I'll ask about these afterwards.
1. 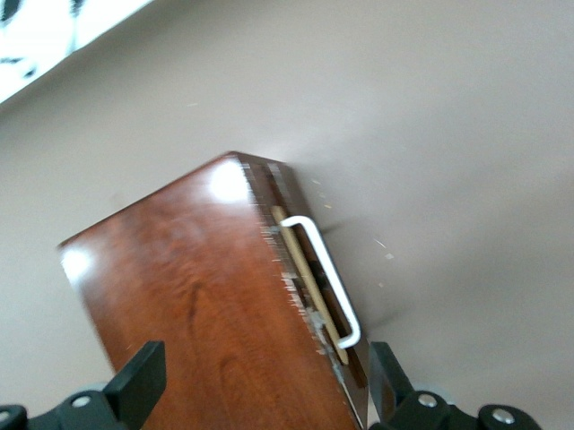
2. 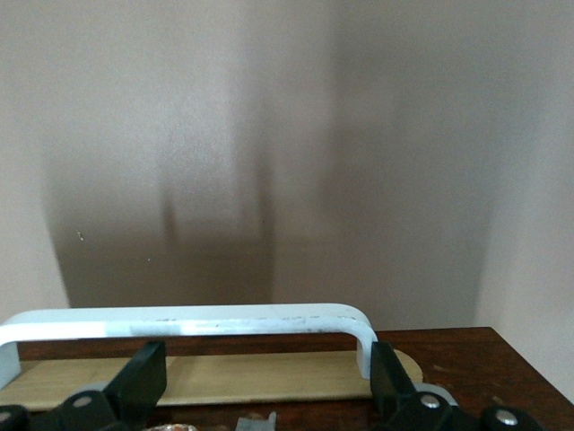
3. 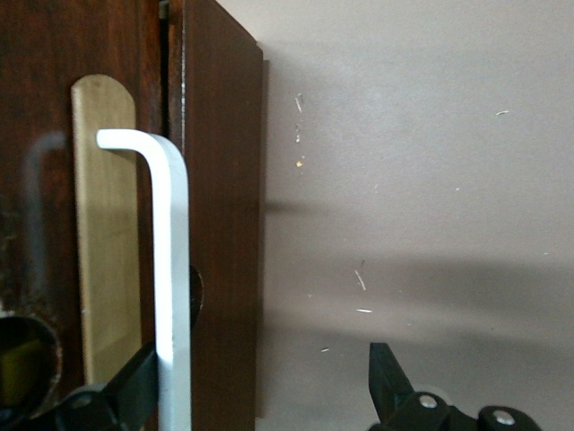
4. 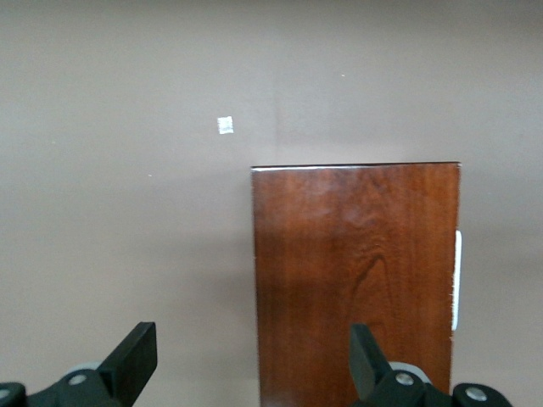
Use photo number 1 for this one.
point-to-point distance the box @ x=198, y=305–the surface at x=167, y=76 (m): 0.414
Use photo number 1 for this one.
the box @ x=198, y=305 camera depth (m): 0.386
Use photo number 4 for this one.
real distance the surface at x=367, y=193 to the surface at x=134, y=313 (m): 0.502
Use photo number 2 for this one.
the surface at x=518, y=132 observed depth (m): 0.262
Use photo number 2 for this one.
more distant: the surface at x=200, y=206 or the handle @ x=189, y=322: surface at x=200, y=206
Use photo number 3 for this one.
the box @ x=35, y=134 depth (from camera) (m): 0.109
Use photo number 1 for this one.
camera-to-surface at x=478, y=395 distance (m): 0.525
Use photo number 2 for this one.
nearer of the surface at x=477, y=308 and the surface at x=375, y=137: surface at x=375, y=137
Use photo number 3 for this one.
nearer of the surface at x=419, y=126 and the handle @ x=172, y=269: handle @ x=172, y=269
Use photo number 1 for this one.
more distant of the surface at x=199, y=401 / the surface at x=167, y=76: surface at x=167, y=76
